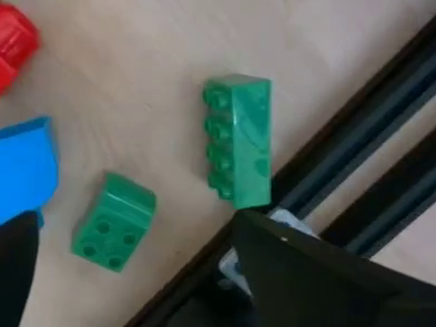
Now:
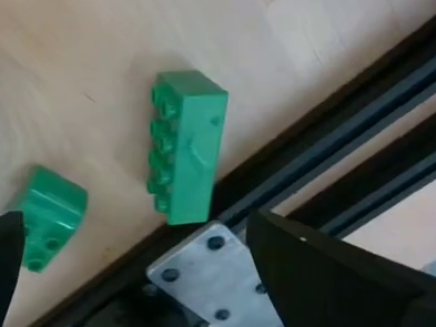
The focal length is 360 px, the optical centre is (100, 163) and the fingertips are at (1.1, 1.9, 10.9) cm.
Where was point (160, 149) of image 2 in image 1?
[217, 140]
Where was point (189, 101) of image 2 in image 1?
[237, 89]
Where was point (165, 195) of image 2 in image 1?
[227, 183]
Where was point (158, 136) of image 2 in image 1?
[214, 128]
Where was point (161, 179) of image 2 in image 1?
[221, 166]
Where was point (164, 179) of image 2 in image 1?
[225, 165]
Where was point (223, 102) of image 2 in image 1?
[268, 87]
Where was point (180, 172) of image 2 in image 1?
[239, 156]
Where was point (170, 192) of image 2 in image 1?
[231, 179]
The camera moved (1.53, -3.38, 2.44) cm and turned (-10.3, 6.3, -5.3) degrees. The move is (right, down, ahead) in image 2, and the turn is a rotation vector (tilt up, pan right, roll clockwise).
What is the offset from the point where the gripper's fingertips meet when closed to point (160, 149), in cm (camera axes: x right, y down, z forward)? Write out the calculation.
Match in image 1: (217, 140)
Lens distortion: small
With the camera's turn undone = (217, 140) rotated by (10.3, -6.3, 5.3) degrees = (181, 84)
Parallax in y = 84 - 149 = -65 px
Pixels from centre = 84 - 163 = -79 px
Depth = (focal length · move down - pixels from centre · move ahead) / parallax = (360 · (-3.38) - (-79) · 2.44) / (-65) = (-1216.8 - (-192.76)) / (-65) = -1024.04 / (-65) = 15.8 cm
Right of the camera = (x - centre x) · depth / focal length = (160 - 100) · 15.8 / 360 = 2.6 cm
Down from the camera = (y - centre y) · depth / focal length = (149 - 163) · 15.8 / 360 = -0.6 cm
From the fingertips = (right, down, depth) - fingertips = (2.6, -0.6, 15.8) - (1.1, 1.9, 10.9) = (1.5, -2.5, 4.9) cm
Would closing now pinch that exact spot? no
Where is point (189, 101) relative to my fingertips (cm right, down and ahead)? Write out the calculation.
Match in image 1: (237, 89)
Lens distortion: small
With the camera's turn undone = (237, 89) rotated by (10.3, -6.3, 5.3) degrees = (208, 34)
Parallax in y = 34 - 101 = -67 px
Pixels from centre = 34 - 163 = -129 px
Depth = (focal length · move down - pixels from centre · move ahead) / parallax = (360 · (-3.38) - (-129) · 2.44) / (-67) = (-1216.8 - (-314.76)) / (-67) = -902.04 / (-67) = 13.5 cm
Right of the camera = (x - centre x) · depth / focal length = (189 - 100) · 13.5 / 360 = 3.3 cm
Down from the camera = (y - centre y) · depth / focal length = (101 - 163) · 13.5 / 360 = -2.3 cm
From the fingertips = (right, down, depth) - fingertips = (3.3, -2.3, 13.5) - (1.1, 1.9, 10.9) = (2.2, -4.2, 2.6) cm
Would closing now pinch that exact spot? no
